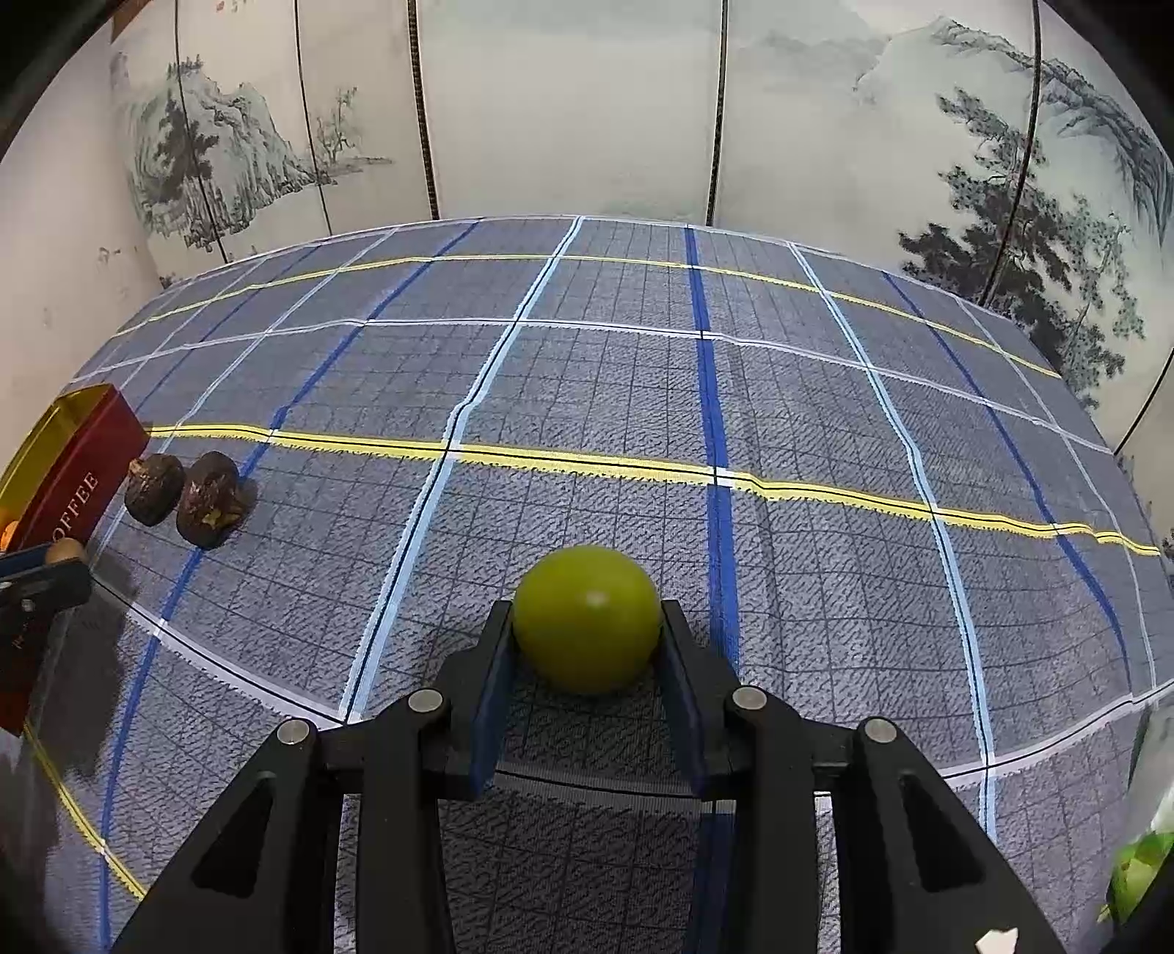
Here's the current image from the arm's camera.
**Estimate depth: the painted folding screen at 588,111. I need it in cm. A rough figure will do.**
~51 centimetres.

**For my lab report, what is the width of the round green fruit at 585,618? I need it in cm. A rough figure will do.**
~3 centimetres.

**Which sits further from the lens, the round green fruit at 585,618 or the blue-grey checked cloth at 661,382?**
The blue-grey checked cloth.

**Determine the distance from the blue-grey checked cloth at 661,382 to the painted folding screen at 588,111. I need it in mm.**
~636 millimetres.

